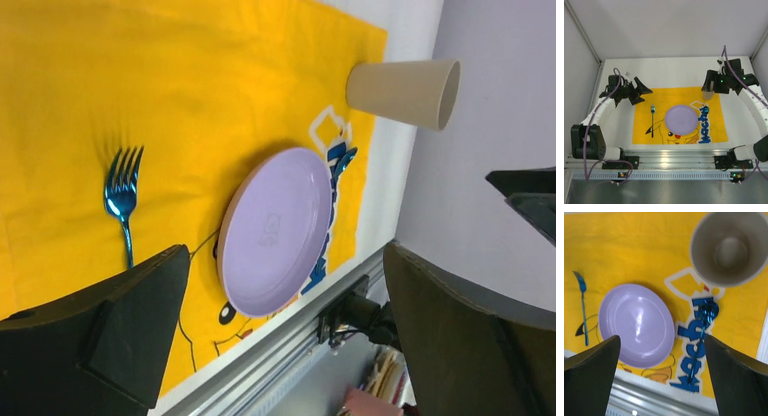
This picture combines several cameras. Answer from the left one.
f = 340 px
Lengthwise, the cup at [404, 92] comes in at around 142 mm.
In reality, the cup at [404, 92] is 74 mm wide.
